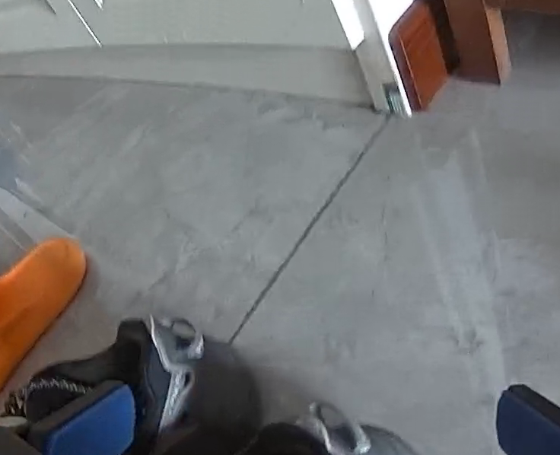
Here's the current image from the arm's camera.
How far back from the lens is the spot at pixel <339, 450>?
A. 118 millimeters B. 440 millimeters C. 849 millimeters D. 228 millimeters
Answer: D.
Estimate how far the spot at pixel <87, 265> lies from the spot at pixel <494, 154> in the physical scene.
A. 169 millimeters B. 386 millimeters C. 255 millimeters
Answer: B.
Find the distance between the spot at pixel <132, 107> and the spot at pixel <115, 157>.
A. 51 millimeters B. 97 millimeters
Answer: B.
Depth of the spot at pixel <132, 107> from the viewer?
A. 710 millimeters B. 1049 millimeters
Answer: A.
